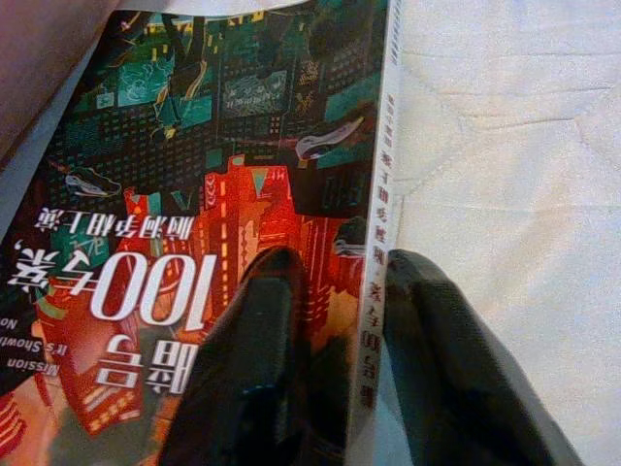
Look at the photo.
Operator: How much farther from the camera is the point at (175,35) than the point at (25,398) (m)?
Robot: I'd say 0.044 m.
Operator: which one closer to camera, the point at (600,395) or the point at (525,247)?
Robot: Pretty sure it's the point at (600,395).
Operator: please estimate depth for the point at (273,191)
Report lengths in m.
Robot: Estimated at 0.121 m.
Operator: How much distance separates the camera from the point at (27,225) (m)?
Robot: Roughly 0.131 m from the viewpoint.
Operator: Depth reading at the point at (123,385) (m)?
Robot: Looks like 0.107 m.
